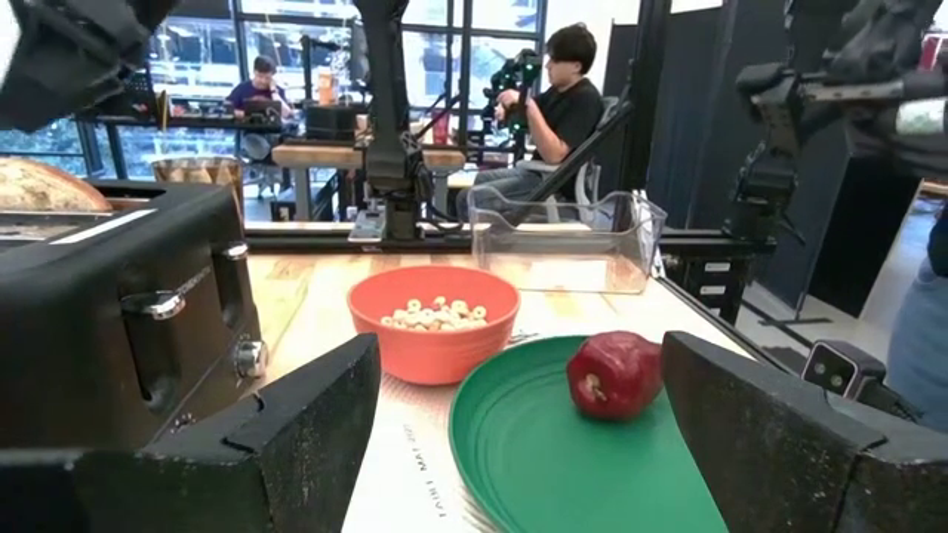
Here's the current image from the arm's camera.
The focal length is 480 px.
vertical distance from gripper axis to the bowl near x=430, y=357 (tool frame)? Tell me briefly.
5.2 inches down.
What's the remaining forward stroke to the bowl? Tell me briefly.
8.9 inches forward.
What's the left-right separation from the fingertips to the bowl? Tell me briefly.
About 1.9 inches to the left.
